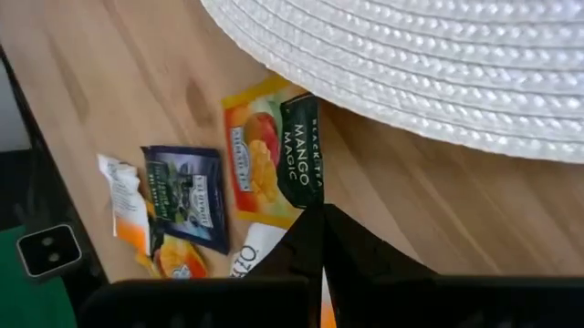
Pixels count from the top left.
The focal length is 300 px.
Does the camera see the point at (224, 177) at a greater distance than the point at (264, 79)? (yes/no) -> yes
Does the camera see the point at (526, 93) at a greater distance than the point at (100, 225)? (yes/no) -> no
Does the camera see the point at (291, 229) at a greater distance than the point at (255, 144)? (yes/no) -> no
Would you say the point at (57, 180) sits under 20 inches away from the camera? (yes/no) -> yes
